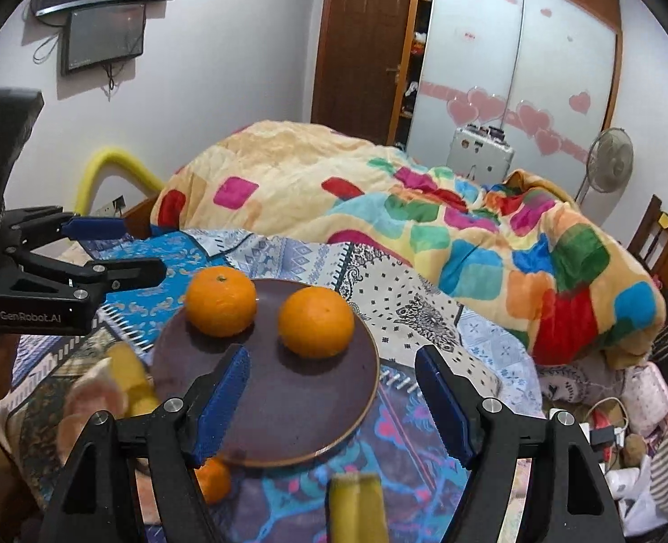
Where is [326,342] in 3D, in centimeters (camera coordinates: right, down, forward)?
(-0.6, 5.7, 22.1)

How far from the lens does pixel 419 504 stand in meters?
0.143

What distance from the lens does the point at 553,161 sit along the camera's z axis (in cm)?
136.7

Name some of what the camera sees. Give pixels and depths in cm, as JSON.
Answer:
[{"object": "dark purple plate", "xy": [293, 414], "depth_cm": 19.3}]

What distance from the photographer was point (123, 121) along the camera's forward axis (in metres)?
0.869

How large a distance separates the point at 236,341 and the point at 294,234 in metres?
0.261

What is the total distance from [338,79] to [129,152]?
6.538 ft

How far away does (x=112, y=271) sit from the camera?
0.113 metres

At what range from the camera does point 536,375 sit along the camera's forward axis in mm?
377

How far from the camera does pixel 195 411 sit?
68 mm

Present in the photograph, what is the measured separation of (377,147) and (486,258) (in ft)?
1.915

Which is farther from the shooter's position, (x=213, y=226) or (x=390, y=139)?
(x=390, y=139)

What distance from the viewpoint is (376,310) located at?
14.38 inches

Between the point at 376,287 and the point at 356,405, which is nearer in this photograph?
the point at 356,405

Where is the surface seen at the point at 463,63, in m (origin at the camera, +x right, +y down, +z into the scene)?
(0.858, -1.390, 1.305)

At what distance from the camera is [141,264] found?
0.132 meters

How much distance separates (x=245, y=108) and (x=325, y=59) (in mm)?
1073

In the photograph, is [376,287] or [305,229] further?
[305,229]
